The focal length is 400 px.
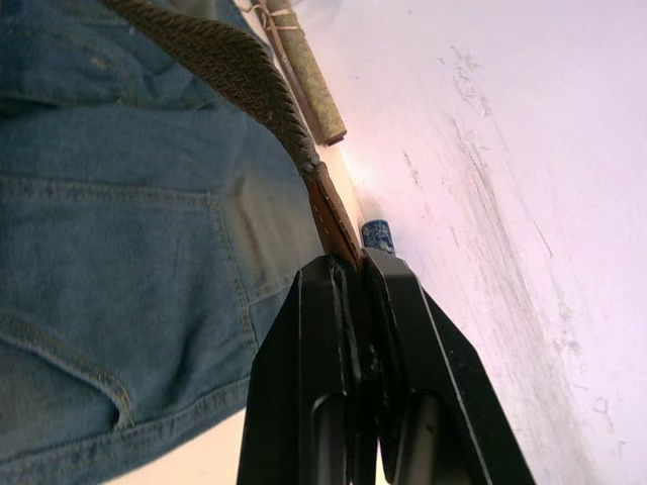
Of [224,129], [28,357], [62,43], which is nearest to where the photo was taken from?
[28,357]

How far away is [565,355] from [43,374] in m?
0.66

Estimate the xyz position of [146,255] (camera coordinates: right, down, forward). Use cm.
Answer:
(-11.6, 1.1, 25.9)

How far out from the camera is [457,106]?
0.62 metres

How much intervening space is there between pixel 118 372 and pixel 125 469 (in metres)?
0.05

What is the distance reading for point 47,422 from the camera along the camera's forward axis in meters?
0.18

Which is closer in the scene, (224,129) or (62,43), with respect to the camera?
(62,43)

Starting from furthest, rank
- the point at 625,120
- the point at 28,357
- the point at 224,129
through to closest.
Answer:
the point at 625,120, the point at 224,129, the point at 28,357

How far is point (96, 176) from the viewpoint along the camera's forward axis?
239 mm

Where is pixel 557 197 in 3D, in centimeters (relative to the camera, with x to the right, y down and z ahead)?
(34.9, -6.1, 59.2)

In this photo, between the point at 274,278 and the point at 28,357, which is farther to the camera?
the point at 274,278

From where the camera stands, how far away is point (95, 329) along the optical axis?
213mm

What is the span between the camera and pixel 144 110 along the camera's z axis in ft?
0.92

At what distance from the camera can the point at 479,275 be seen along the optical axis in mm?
638

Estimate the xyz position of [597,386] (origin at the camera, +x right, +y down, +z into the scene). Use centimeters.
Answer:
(41.0, 22.2, 59.1)

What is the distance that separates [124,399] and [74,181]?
0.13 meters

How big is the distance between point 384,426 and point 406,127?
0.64 m

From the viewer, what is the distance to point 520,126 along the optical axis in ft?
1.96

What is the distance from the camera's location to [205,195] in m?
0.33

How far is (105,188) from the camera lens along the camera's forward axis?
0.803 ft

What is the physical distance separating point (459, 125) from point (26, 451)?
63.2cm

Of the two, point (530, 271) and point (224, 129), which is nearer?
point (224, 129)

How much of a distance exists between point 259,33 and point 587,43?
0.46 m
